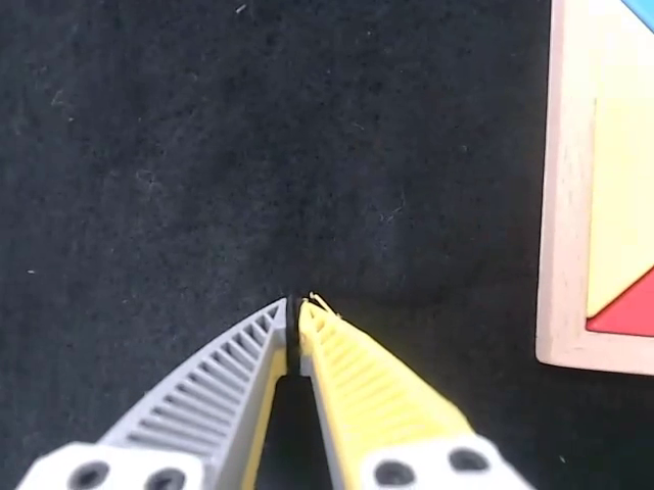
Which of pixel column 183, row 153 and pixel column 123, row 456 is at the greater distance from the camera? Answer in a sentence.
Between pixel column 123, row 456 and pixel column 183, row 153, the one that lies farther from the camera is pixel column 183, row 153.
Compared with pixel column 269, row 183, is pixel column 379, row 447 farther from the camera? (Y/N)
N
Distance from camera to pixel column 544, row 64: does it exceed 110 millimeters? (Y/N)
Y
